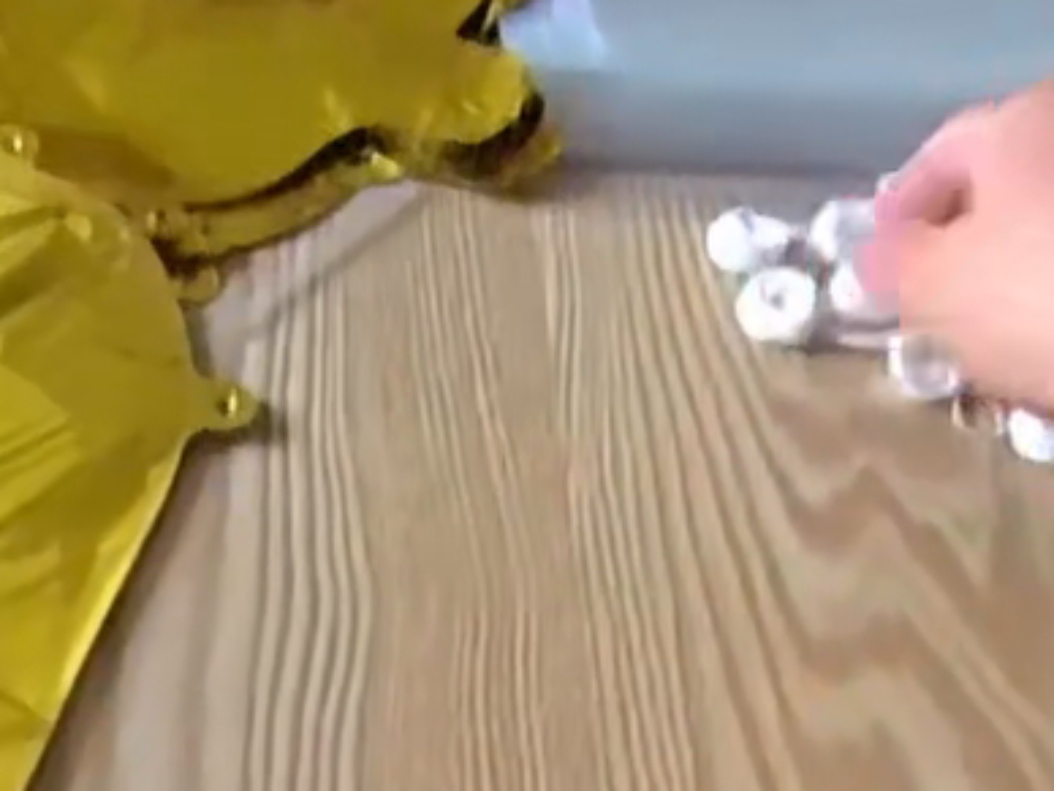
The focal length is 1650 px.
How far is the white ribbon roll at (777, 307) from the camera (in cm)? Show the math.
Edges: (733, 307), (820, 307)
Physical size ≈ 2.4 cm
Size in pixels = 820 − 733 = 87 px
Depth = focal length × physical size / size in pixels = 1650 × 2.4 / 87 = 45.5 cm
